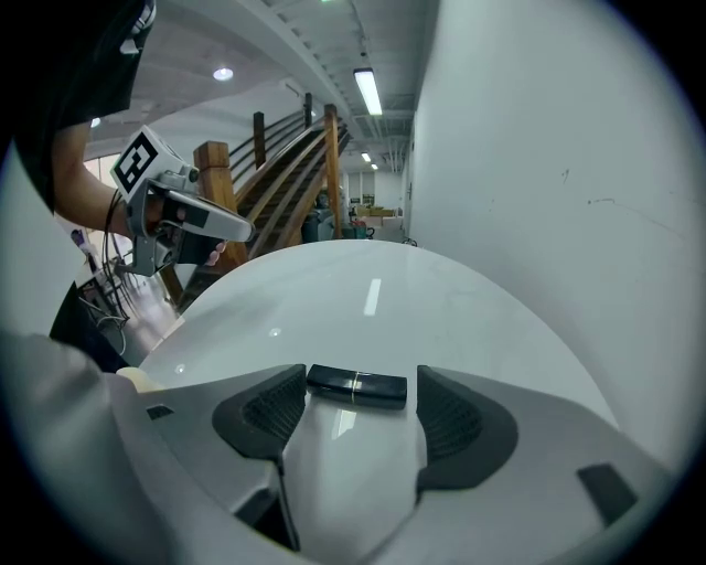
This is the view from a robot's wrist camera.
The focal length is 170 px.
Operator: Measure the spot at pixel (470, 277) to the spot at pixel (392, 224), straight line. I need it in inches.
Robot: The distance is about 153.9 inches.
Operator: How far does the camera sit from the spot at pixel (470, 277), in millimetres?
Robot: Roughly 290 millimetres from the viewpoint.
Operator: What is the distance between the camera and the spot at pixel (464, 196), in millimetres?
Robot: The spot at pixel (464, 196) sits about 554 millimetres away.
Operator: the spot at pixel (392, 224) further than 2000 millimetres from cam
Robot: Yes.
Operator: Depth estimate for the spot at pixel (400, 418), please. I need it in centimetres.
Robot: Its depth is about 10.4 centimetres.
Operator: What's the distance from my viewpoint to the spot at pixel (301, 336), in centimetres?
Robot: About 18.3 centimetres from the camera.
